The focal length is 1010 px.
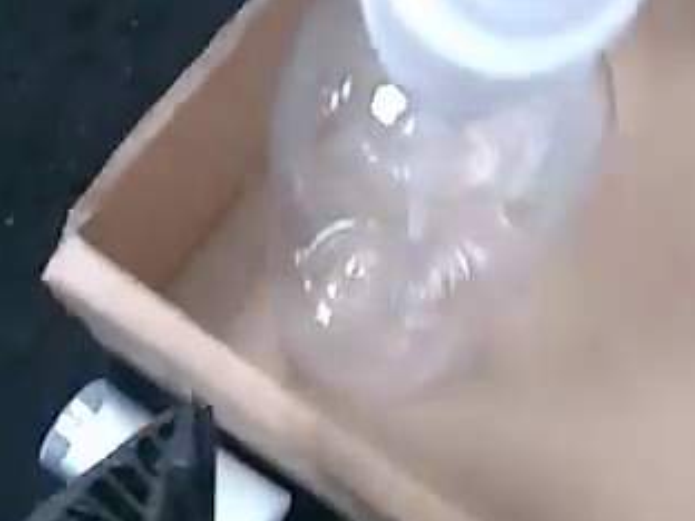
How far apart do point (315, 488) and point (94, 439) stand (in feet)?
0.14

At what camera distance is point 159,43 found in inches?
9.21

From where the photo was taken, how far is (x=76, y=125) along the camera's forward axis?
0.23m

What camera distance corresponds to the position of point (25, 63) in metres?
0.23

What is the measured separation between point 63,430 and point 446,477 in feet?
0.24

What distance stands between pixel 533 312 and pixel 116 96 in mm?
104

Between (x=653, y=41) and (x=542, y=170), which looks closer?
(x=542, y=170)

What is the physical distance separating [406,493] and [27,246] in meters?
0.11

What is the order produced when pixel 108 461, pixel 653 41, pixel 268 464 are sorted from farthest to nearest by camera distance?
pixel 653 41, pixel 268 464, pixel 108 461

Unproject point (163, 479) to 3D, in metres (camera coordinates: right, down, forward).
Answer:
(-0.020, 0.024, 0.110)

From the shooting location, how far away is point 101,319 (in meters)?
0.16

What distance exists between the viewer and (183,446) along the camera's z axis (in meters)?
0.12

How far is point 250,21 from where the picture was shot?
0.565ft

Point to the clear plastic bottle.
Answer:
(422, 205)

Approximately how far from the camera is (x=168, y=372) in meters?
0.17

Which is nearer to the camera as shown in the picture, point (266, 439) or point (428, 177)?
point (428, 177)

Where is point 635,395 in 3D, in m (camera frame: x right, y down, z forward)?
(0.059, 0.028, 0.207)

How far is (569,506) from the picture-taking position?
0.646 feet
